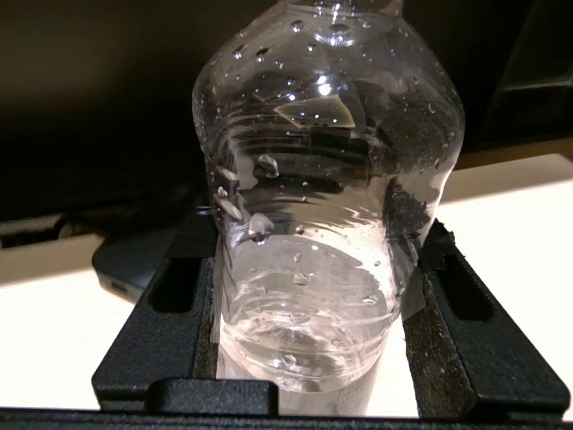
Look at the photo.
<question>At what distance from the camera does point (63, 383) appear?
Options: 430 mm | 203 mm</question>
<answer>203 mm</answer>
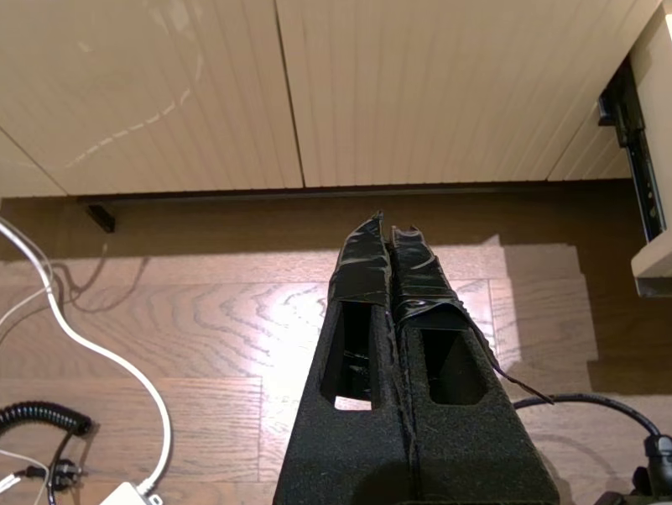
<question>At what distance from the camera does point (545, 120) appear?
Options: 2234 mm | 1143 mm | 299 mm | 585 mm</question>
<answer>585 mm</answer>
